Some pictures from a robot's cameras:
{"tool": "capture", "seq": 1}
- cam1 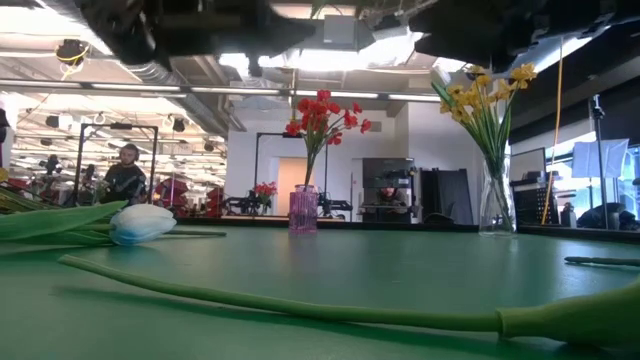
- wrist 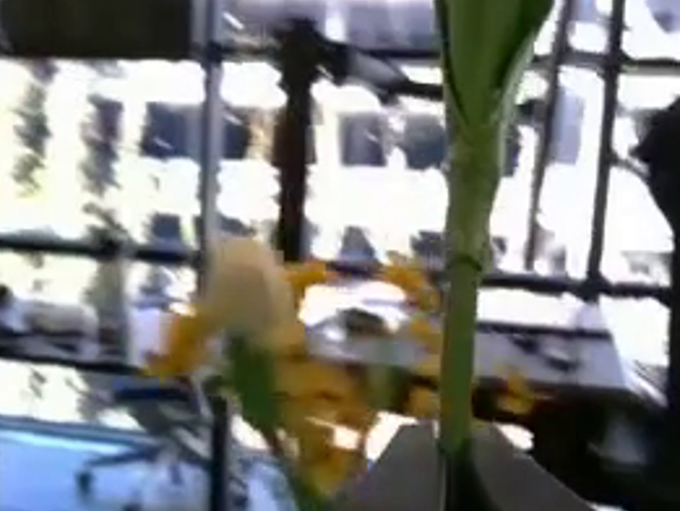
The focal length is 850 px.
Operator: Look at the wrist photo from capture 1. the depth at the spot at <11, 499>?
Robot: ~2.96 m
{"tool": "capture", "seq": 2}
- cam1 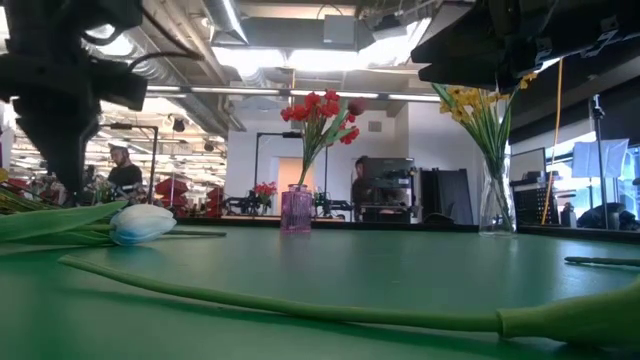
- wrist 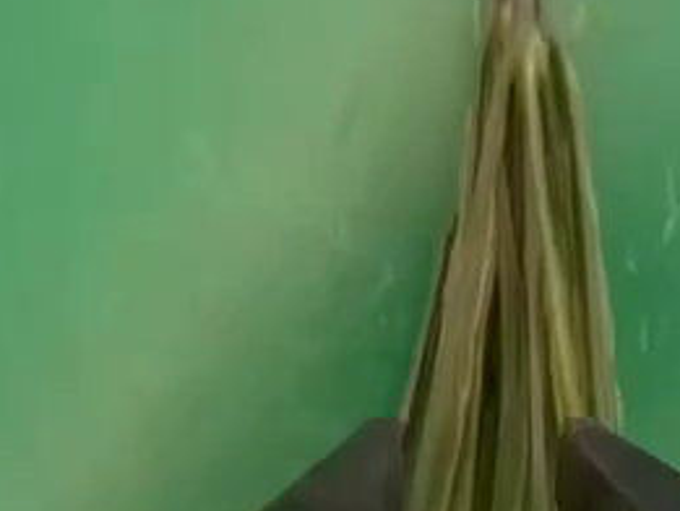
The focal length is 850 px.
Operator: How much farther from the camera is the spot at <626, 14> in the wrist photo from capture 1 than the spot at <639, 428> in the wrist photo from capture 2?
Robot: 2.93 m
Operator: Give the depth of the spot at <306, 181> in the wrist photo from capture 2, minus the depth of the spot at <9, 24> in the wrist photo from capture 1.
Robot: -3.29 m
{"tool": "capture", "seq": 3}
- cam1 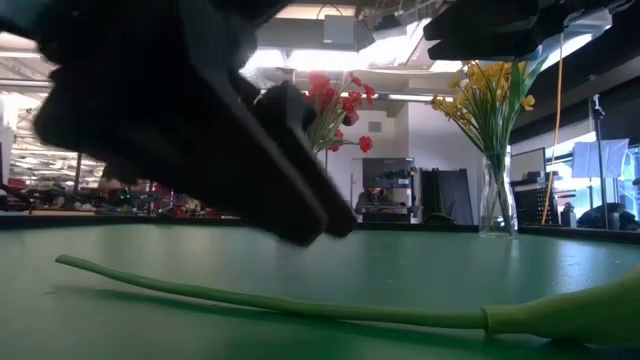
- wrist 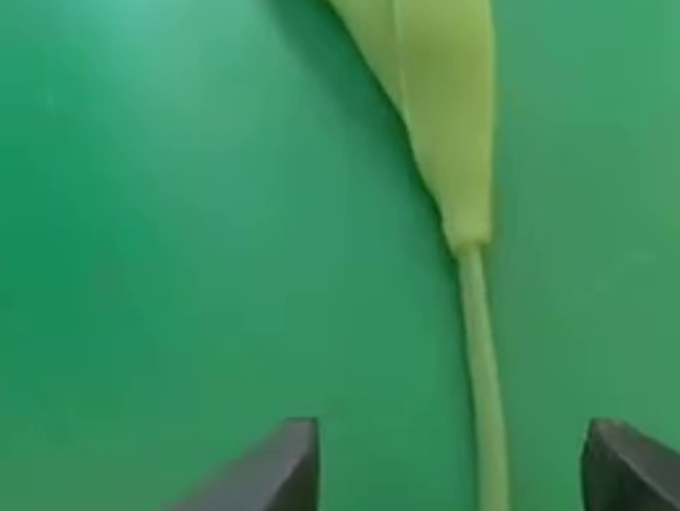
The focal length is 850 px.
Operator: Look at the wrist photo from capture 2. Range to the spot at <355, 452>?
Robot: ~0.09 m
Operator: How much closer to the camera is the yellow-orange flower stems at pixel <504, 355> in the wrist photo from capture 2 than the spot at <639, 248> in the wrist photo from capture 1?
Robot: 2.92 m
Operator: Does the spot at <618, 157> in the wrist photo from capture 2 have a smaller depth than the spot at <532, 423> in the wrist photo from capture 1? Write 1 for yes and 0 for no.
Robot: 1
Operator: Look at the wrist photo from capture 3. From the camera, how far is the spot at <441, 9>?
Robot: ~0.15 m
